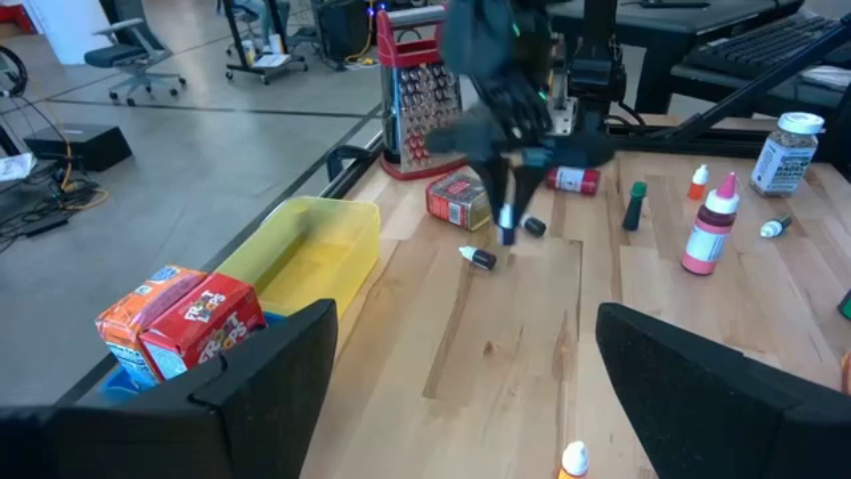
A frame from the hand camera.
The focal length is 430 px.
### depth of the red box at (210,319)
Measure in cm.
30.6 centimeters.

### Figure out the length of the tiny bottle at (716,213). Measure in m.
Approximately 0.102 meters.

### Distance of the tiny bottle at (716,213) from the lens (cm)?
Maybe 39.1 centimeters.

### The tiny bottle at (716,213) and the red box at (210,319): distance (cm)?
43.6 centimeters or so.

